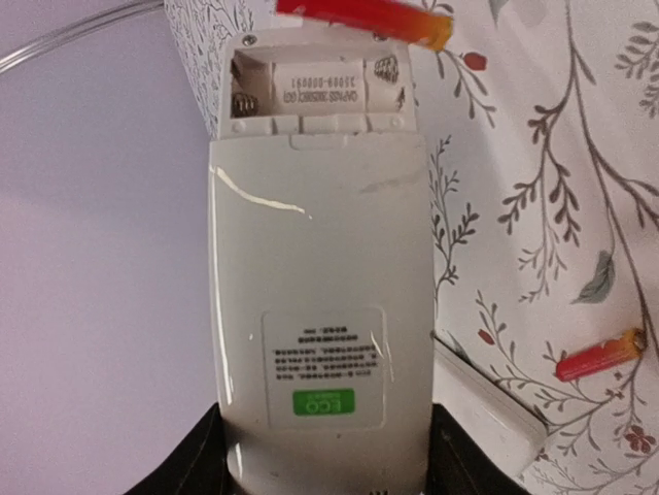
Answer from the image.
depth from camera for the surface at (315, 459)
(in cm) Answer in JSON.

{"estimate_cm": 7.7}

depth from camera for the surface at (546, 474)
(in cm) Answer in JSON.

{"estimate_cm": 15.1}

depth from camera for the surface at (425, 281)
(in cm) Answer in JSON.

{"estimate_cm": 8.0}

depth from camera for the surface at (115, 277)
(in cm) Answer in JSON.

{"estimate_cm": 60.4}

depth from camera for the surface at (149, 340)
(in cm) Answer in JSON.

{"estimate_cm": 61.9}

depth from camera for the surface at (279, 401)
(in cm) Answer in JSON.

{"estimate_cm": 7.8}

